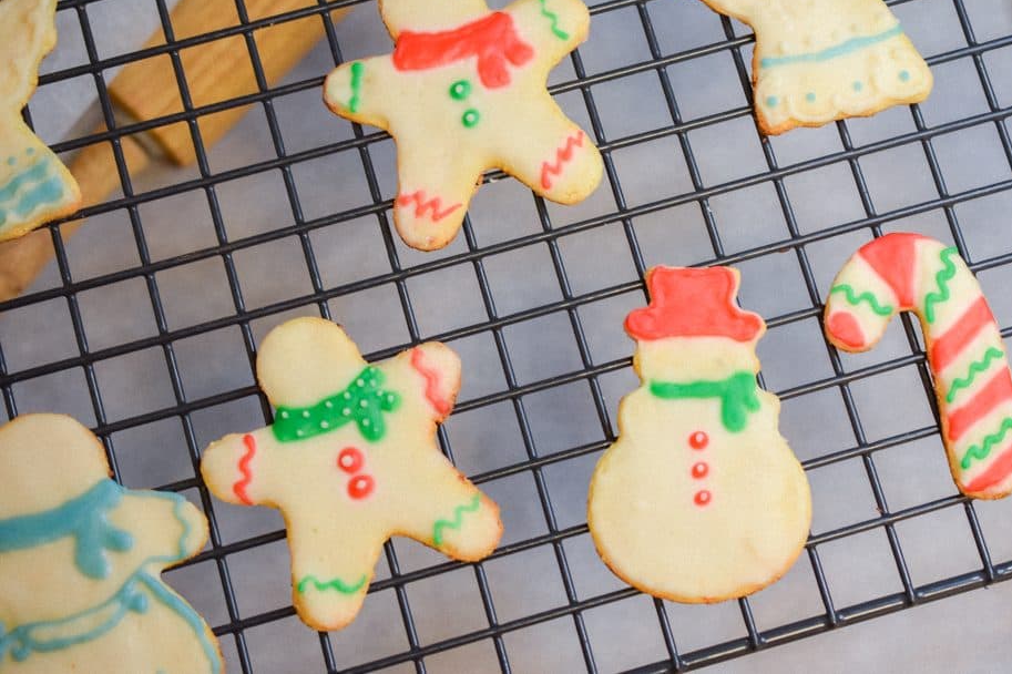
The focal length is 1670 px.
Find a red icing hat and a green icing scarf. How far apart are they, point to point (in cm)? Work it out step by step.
Red icing hat: pixel (694, 306), depth ≈ 43.2 cm
Green icing scarf: pixel (340, 410), depth ≈ 43.0 cm
Gap in the image plane ≈ 9.5 cm
Depth gap = 43.2 − 43.0 = 0.2 cm
Total distance = √(gap in the image plane² + depth gap²) = √(9.5² + 0.2²) = 9.5 cm
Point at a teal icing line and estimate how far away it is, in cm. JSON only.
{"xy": [834, 49], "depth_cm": 44.0}
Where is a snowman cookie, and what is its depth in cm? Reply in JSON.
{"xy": [697, 451], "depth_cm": 42.8}
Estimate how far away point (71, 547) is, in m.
0.425
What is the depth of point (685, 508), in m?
0.428
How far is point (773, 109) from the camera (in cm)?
44.0
